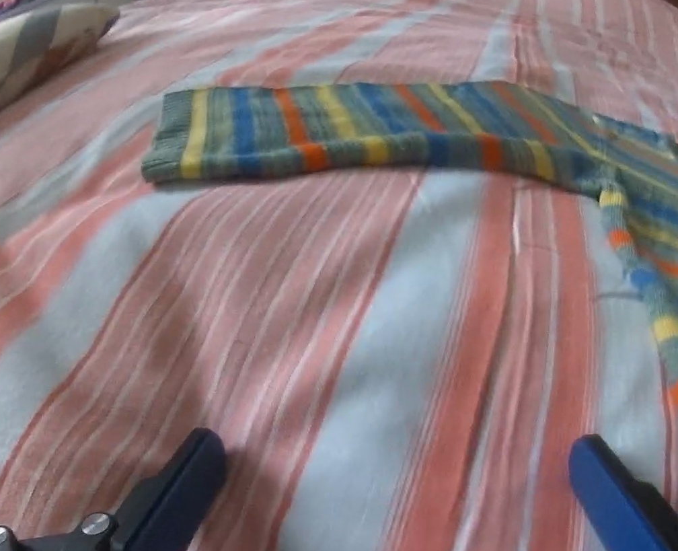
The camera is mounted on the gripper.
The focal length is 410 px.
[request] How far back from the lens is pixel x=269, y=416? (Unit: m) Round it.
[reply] Roughly 0.10 m from the viewpoint.
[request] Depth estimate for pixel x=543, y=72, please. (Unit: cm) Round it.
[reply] Depth: 35 cm.
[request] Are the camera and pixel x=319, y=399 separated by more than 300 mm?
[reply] No.
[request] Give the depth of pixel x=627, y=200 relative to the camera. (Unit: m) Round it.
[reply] Pixel x=627, y=200 sits about 0.18 m away.
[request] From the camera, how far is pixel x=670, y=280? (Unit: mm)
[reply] Approximately 143 mm.
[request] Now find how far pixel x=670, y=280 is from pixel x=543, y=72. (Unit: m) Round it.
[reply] ~0.30 m
